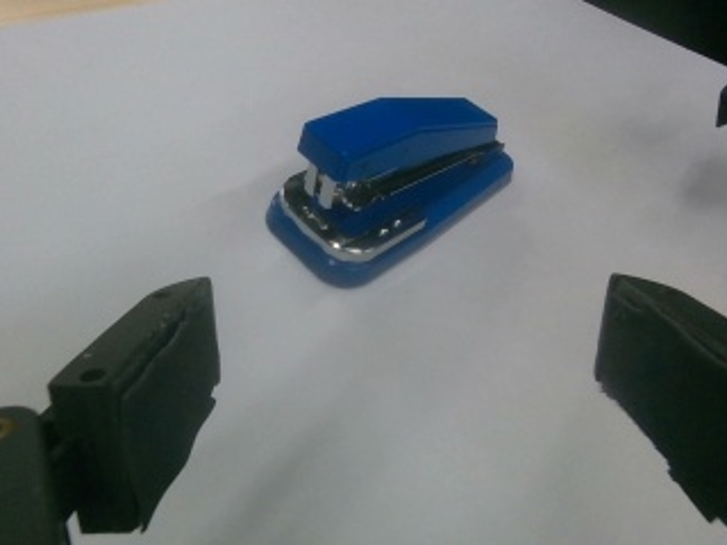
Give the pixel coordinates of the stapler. (394, 185)
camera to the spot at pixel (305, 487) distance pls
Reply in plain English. Somewhere near 14.9 cm.
